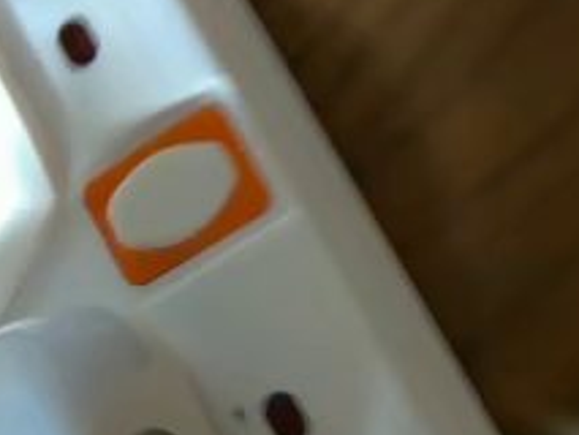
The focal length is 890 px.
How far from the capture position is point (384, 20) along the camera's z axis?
121mm

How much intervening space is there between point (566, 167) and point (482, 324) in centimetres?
2.4

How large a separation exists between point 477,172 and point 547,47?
0.71 inches

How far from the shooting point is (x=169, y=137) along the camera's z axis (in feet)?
0.374

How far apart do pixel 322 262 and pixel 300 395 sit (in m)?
0.017

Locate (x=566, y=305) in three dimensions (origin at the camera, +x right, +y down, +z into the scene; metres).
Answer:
(0.036, 0.011, 0.111)

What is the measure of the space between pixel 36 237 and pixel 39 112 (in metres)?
0.016

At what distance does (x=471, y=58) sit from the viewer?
0.379 ft

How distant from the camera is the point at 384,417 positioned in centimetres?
10.5

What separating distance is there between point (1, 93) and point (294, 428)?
0.056m

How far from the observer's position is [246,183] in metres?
0.112

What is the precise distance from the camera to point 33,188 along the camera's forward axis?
11.7 cm

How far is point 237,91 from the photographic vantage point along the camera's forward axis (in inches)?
4.47

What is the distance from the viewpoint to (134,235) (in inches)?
4.50

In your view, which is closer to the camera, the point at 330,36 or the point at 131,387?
the point at 131,387

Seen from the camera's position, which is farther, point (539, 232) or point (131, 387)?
point (539, 232)

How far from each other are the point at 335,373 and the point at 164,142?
3.6cm

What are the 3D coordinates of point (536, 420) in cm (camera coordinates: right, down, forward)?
(3.3, 2.7, 11.4)

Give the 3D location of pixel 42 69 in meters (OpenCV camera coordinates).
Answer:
(-0.031, -0.019, 0.118)

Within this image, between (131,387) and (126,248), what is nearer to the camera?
(131,387)

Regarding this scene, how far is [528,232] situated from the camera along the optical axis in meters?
0.113
